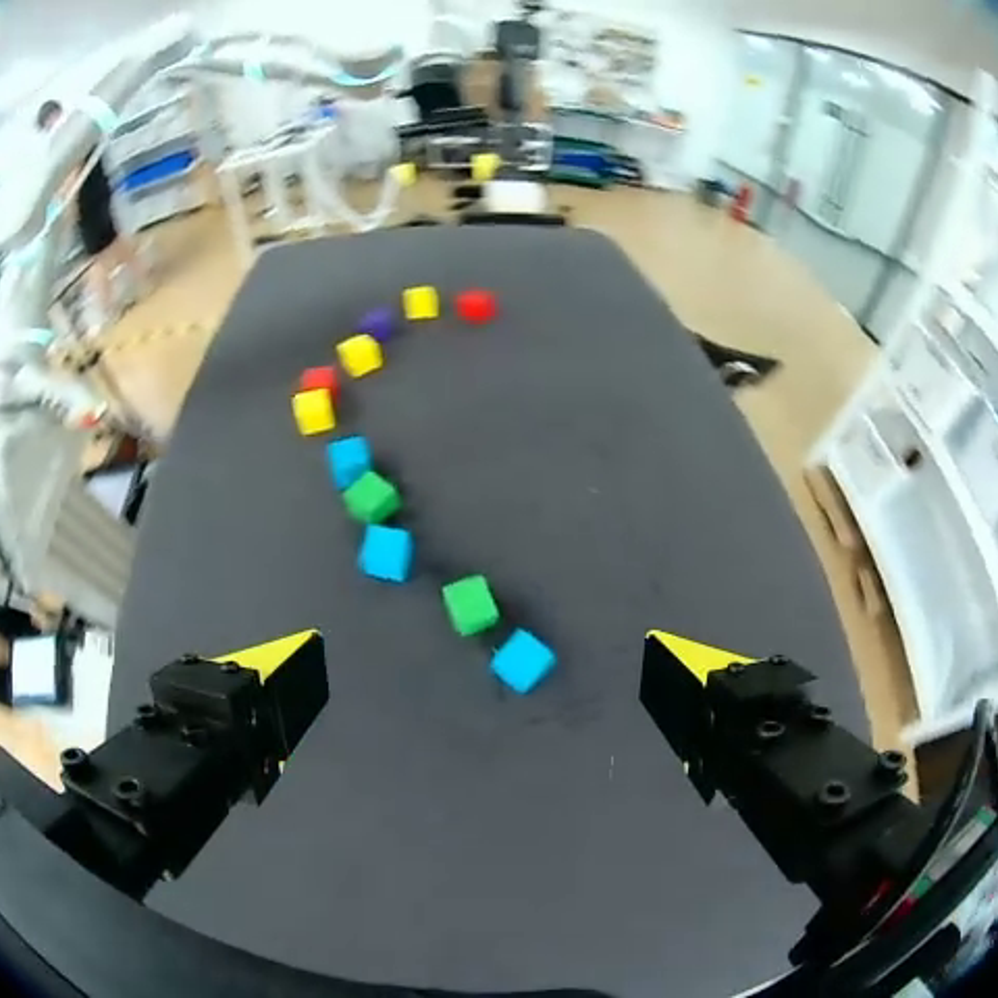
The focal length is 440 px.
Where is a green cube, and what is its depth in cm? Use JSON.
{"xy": [470, 603], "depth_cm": 29.6}
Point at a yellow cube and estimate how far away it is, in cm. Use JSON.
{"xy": [358, 352], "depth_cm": 44.9}
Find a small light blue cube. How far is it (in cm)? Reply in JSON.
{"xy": [350, 456], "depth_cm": 36.1}
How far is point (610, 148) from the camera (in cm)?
326.0
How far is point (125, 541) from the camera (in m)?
0.57
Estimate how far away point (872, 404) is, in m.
1.12
